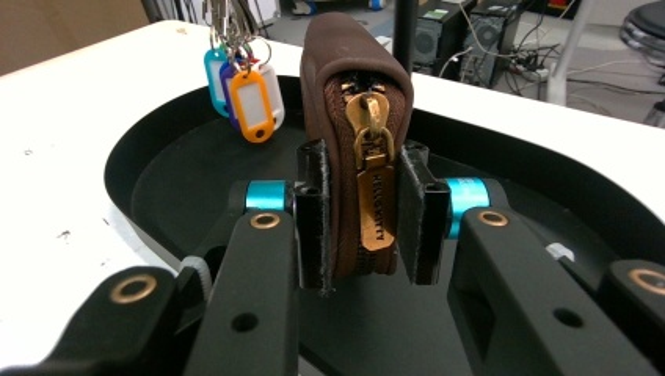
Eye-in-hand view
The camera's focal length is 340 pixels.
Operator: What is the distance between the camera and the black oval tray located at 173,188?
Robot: 21.8 cm
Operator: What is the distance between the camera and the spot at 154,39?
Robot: 43.9 cm
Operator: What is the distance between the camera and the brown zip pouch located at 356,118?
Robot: 10.5 cm
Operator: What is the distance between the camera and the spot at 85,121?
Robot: 29.3 cm
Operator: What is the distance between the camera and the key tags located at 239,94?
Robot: 20.1 cm
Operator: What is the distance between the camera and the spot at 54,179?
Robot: 23.5 cm
